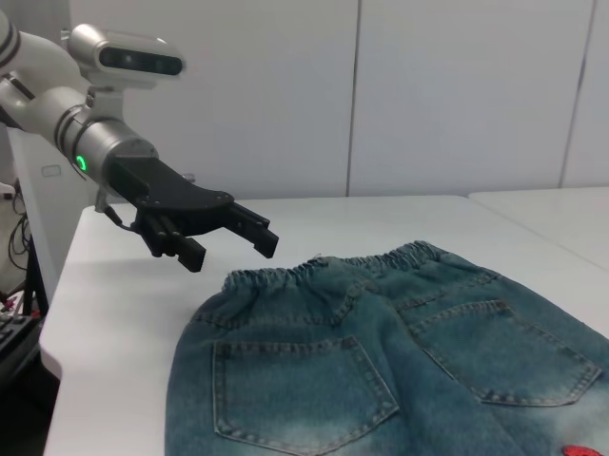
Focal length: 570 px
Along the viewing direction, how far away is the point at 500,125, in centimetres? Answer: 97.2 cm
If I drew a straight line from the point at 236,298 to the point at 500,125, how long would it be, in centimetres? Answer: 62.6 cm
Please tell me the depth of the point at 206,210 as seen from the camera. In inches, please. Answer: 19.1 in
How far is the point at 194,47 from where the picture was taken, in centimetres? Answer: 81.7 cm
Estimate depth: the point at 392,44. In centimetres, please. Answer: 87.6 cm
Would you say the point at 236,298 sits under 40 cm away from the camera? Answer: nope
